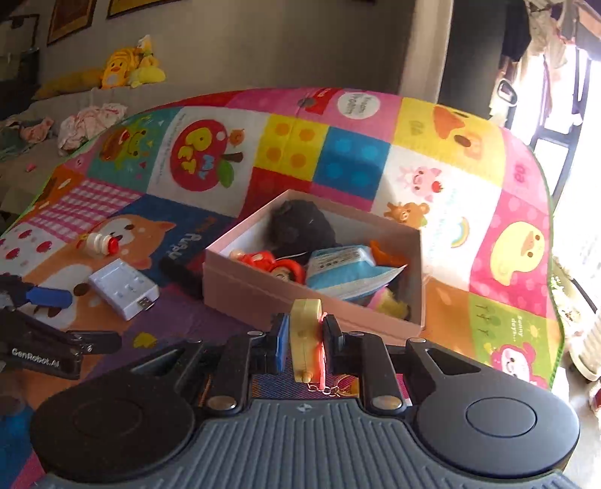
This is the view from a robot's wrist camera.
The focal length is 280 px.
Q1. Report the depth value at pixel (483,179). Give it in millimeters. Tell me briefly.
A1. The distance between the lens and pixel (483,179) is 372 millimeters.

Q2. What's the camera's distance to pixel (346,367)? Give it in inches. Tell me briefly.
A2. Pixel (346,367) has a depth from the camera of 3.6 inches.

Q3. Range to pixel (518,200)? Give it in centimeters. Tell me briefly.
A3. The distance between the lens and pixel (518,200) is 36.4 centimeters.

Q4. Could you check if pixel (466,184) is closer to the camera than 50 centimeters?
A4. Yes.

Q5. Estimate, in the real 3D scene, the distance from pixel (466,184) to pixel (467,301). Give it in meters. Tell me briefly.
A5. Between pixel (466,184) and pixel (467,301), the distance is 0.185 meters.

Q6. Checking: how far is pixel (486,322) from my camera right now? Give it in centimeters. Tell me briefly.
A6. The camera sees pixel (486,322) at a depth of 36.1 centimeters.

